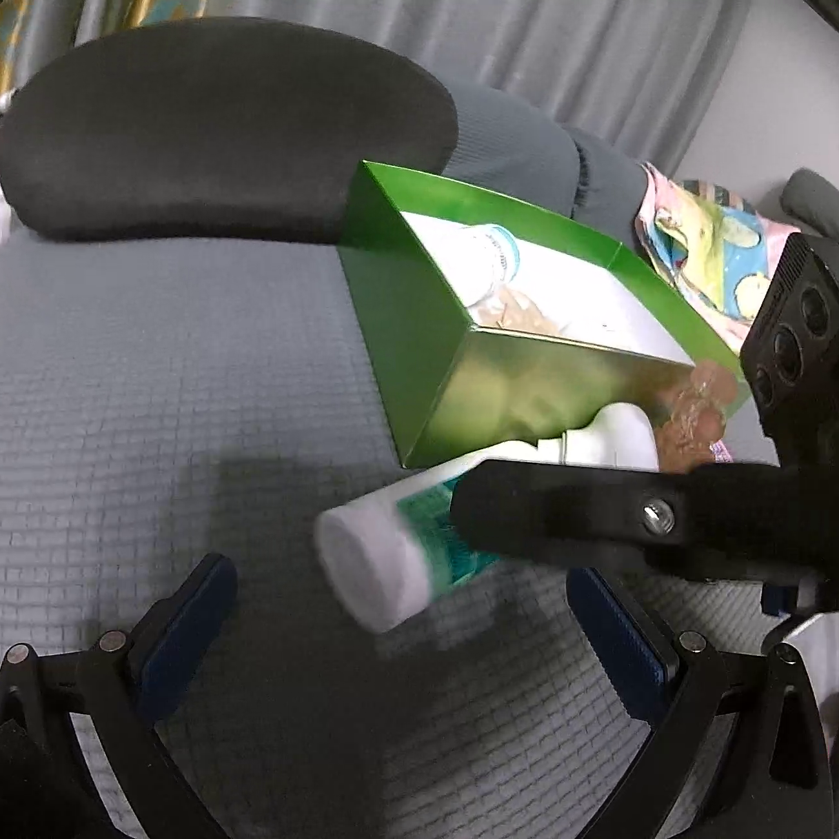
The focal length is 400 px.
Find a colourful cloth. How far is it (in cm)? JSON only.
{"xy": [719, 254], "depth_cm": 63.2}
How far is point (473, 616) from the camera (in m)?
0.130
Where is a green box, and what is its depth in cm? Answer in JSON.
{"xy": [461, 386], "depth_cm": 12.7}
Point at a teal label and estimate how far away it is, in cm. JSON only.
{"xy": [454, 563], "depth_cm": 10.5}
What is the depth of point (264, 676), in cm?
9.8
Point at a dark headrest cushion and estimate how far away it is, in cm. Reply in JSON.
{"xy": [213, 126], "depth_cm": 19.2}
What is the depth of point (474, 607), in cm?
13.2
